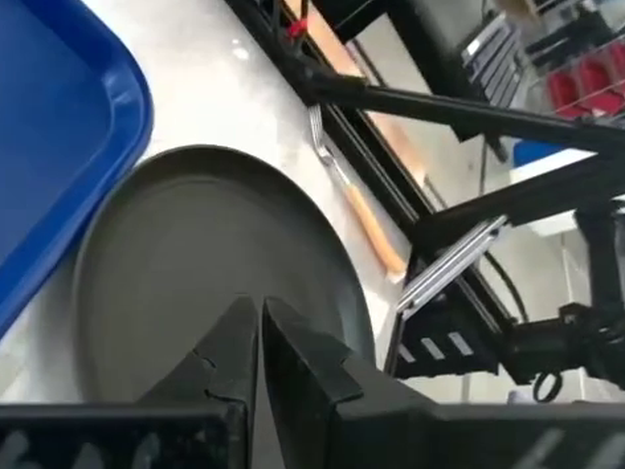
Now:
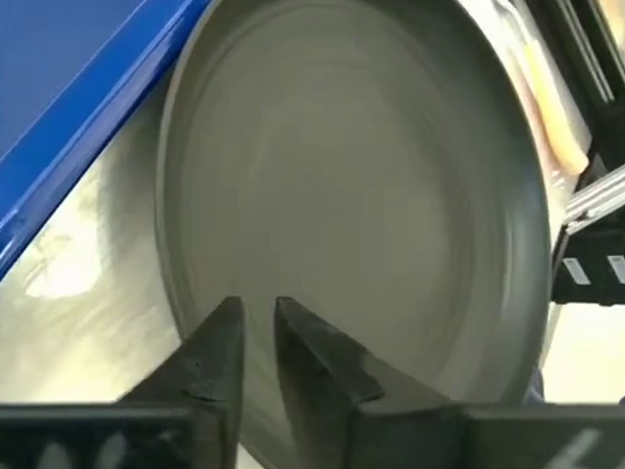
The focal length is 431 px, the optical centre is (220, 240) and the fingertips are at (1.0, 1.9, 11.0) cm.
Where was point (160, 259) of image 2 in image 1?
[74, 354]
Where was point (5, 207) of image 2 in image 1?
out of view
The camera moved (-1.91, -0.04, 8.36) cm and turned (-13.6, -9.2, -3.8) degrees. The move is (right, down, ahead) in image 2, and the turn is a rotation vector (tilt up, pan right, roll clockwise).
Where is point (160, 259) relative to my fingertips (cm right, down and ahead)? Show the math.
Same point in image 1: (74, 354)
Lens distortion: too large to triangulate
Depth by eye ~ 13.2 cm
Right of the camera = (x - centre x) * depth / focal length = (160 - 220) * 13.2 / 431 = -1.8 cm
Down from the camera = (y - centre y) * depth / focal length = (259 - 240) * 13.2 / 431 = 0.6 cm
From the fingertips = (right, down, depth) - fingertips = (-1.8, 0.6, 13.2) - (1.0, 1.9, 11.0) = (-2.8, -1.3, 2.2) cm
Between the fingers? no
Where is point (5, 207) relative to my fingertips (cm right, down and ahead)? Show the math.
Same point in image 1: out of view, so can't triangulate
Depth by eye ~ 12.2 cm
Right of the camera = (x - centre x) * depth / focal length = (5 - 220) * 12.2 / 431 = -6.1 cm
Down from the camera = (y - centre y) * depth / focal length = (207 - 240) * 12.2 / 431 = -0.9 cm
From the fingertips = (right, down, depth) - fingertips = (-6.1, -0.9, 12.2) - (1.0, 1.9, 11.0) = (-7.1, -2.8, 1.2) cm
Between the fingers? no
